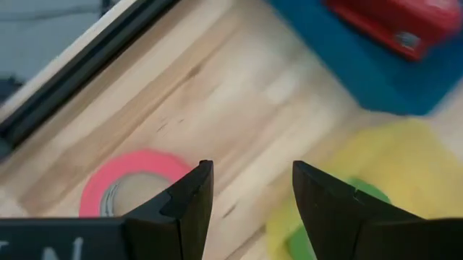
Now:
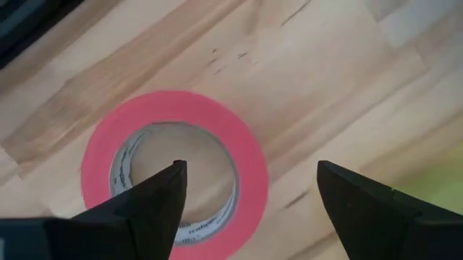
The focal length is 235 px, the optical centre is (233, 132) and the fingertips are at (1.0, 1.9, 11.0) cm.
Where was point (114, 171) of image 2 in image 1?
[102, 209]
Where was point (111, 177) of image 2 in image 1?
[100, 214]
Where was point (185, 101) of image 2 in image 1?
[145, 158]
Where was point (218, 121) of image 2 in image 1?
[168, 167]
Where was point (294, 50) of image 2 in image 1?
[213, 114]
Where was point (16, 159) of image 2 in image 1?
[27, 211]
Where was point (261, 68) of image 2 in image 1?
[194, 128]
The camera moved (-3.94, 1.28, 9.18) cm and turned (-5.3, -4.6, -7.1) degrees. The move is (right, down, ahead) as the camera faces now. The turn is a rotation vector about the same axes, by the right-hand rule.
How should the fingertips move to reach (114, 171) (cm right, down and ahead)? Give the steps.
In image 1: (102, 209)
Lens distortion: small
With the camera's turn undone = (102, 209) rotated by (5.3, 4.6, 7.1) degrees = (122, 169)
Shift in x = 122 - 114 = 8 px, too small to triangulate
Estimated depth ≈ 14.9 cm
Right of the camera = (x - centre x) * depth / focal length = (114 - 233) * 14.9 / 235 = -7.5 cm
Down from the camera = (y - centre y) * depth / focal length = (171 - 132) * 14.9 / 235 = 2.5 cm
Offset = (right, down, depth) - fingertips = (-7.5, 2.5, 14.9) - (1.0, 1.9, 11.0) = (-8.5, 0.6, 3.9) cm
Would closing now pinch that exact spot? no
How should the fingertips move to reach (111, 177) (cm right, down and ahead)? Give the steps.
In image 1: (100, 214)
Lens distortion: small
With the camera's turn undone = (100, 214) rotated by (5.3, 4.6, 7.1) degrees = (120, 173)
Shift in x = 120 - 111 = 9 px, too small to triangulate
Estimated depth ≈ 14.9 cm
Right of the camera = (x - centre x) * depth / focal length = (111 - 233) * 14.9 / 235 = -7.7 cm
Down from the camera = (y - centre y) * depth / focal length = (177 - 132) * 14.9 / 235 = 2.9 cm
Offset = (right, down, depth) - fingertips = (-7.7, 2.9, 14.9) - (1.0, 1.9, 11.0) = (-8.7, 1.0, 3.9) cm
Would closing now pinch that exact spot? no
